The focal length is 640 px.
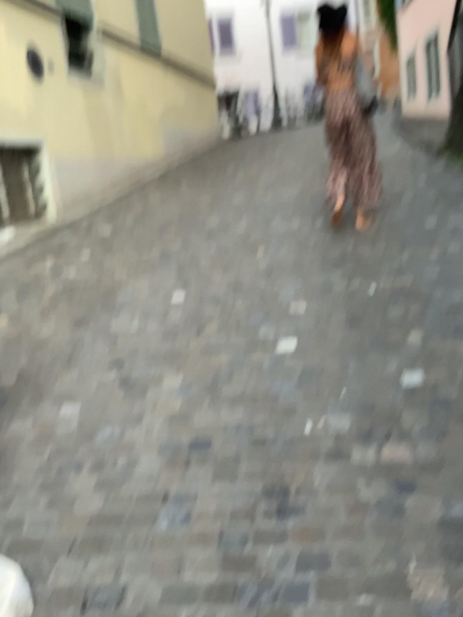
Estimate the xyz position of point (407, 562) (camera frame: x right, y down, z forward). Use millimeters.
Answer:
(482, 696, 1770)

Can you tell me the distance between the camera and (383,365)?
109 inches

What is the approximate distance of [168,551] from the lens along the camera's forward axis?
188cm

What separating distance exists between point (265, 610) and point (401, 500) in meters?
0.61

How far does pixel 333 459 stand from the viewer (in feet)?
7.21

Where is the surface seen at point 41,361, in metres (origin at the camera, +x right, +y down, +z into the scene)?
(-0.96, 0.27, 3.24)

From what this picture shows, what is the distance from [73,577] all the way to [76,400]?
3.56 ft

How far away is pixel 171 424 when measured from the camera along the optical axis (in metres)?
2.52

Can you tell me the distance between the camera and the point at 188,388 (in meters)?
2.75

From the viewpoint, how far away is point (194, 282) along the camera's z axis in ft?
12.3

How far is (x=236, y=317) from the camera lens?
340 centimetres

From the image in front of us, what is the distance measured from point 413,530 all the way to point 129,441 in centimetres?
109

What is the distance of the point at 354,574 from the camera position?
5.68ft

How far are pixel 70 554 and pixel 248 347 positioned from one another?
55.0 inches

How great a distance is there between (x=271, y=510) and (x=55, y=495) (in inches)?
29.3

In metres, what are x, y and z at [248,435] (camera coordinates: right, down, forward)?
(0.06, 0.47, 2.36)

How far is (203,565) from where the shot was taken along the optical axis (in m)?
1.80
